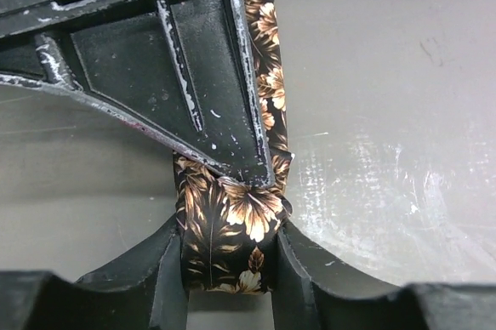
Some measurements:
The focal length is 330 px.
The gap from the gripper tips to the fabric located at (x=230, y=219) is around 42 mm.
